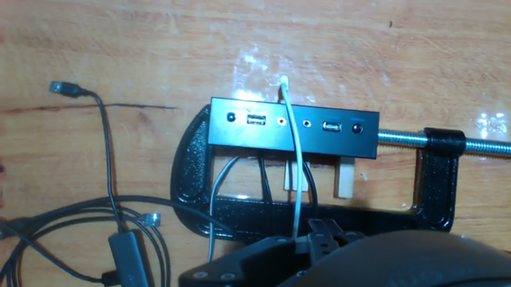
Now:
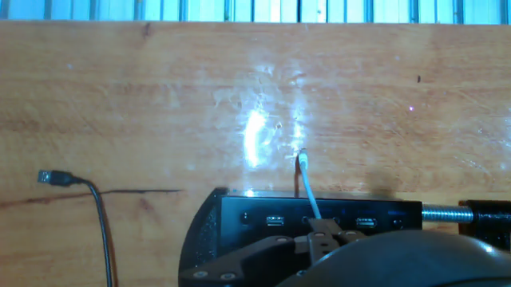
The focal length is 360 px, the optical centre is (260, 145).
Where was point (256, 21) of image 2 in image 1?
out of view
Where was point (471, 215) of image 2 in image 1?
[426, 140]
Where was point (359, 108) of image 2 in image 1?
[337, 46]
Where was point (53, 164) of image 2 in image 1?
[63, 77]
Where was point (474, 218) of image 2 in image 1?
[428, 142]
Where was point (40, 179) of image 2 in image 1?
[51, 89]
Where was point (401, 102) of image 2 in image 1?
[373, 43]
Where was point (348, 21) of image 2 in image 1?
out of view
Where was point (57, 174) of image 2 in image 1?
[67, 86]
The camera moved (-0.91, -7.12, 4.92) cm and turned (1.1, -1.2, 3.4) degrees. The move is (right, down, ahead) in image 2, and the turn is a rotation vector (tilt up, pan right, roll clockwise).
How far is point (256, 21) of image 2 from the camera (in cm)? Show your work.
In image 1: out of view, so can't triangulate
Estimated depth ≈ 36.2 cm
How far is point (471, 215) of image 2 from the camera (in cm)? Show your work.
In image 1: (426, 140)
Lens distortion: small
With the camera's turn undone = (426, 140) rotated by (-1.1, 1.2, -3.4) degrees = (435, 137)
Parallax in y = 137 − 215 = -78 px
Pixels from centre = 137 − 145 = -8 px
Depth = (focal length × move down − pixels from centre × move ahead) / parallax = (360 × (-7.12) − (-8) × 4.92) / (-78) = (-2563.2 − (-39.36)) / (-78) = -2523.84 / (-78) = 32.4 cm
